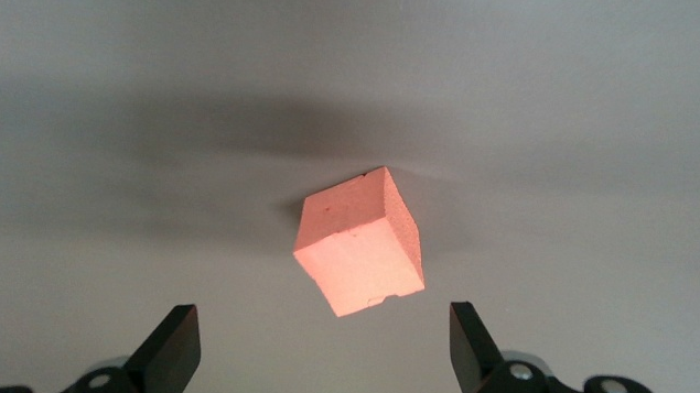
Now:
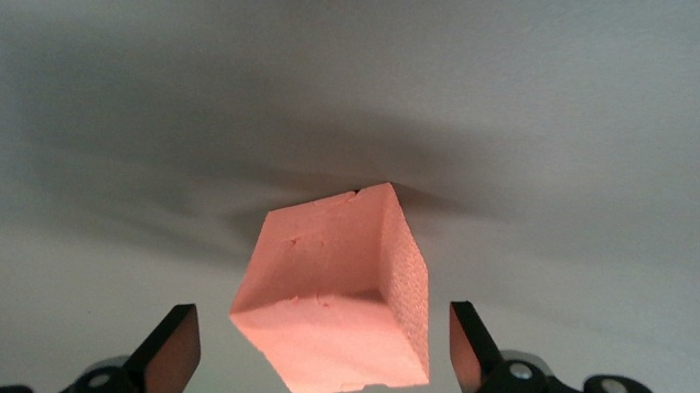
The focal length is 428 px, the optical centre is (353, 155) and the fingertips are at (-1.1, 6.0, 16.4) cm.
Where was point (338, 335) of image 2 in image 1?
[363, 257]
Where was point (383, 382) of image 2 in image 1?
[395, 293]
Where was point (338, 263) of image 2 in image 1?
[359, 212]
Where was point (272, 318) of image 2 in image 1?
[321, 250]
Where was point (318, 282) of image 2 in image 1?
[348, 225]
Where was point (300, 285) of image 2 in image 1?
[336, 228]
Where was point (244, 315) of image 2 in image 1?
[302, 251]
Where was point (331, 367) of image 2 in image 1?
[359, 284]
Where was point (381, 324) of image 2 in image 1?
[390, 245]
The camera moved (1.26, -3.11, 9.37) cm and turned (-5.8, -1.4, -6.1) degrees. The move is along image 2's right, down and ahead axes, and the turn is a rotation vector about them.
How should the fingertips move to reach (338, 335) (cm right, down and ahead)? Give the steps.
Match in image 1: (363, 257)
Lens distortion: small
Without the rotation = (363, 257) rotated by (5.8, 1.4, 6.1) degrees = (365, 213)
Shift in y = 213 - 335 = -122 px
Pixels from centre = 213 - 155 = 58 px
Depth = (focal length × move down - pixels from centre × move ahead) / shift = (428 × (-3.11) - 58 × 9.37) / (-122) = (-1331.08 - 543.46) / (-122) = -1874.54 / (-122) = 15.4 cm
Right of the camera = (x - centre x) × depth / focal length = (338 - 353) × 15.4 / 428 = -0.5 cm
Down from the camera = (y - centre y) × depth / focal length = (335 - 155) × 15.4 / 428 = 6.5 cm
Offset = (right, down, depth) - fingertips = (-0.5, 6.5, 15.4) - (-1.1, 6.0, 16.4) = (0.6, 0.5, -1.0) cm
Between the fingers? yes
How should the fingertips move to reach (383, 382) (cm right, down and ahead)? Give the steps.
Match in image 1: (395, 293)
Lens distortion: small
Without the rotation = (395, 293) rotated by (5.8, 1.4, 6.1) degrees = (392, 251)
Shift in y = 251 - 382 = -131 px
Pixels from centre = 251 - 155 = 96 px
Depth = (focal length × move down - pixels from centre × move ahead) / shift = (428 × (-3.11) - 96 × 9.37) / (-131) = (-1331.08 - 899.52) / (-131) = -2230.6 / (-131) = 17.0 cm
Right of the camera = (x - centre x) × depth / focal length = (383 - 353) × 17.0 / 428 = 1.2 cm
Down from the camera = (y - centre y) × depth / focal length = (382 - 155) × 17.0 / 428 = 9.0 cm
Offset = (right, down, depth) - fingertips = (1.2, 9.0, 17.0) - (-1.1, 6.0, 16.4) = (2.3, 3.0, 0.6) cm
Between the fingers? no
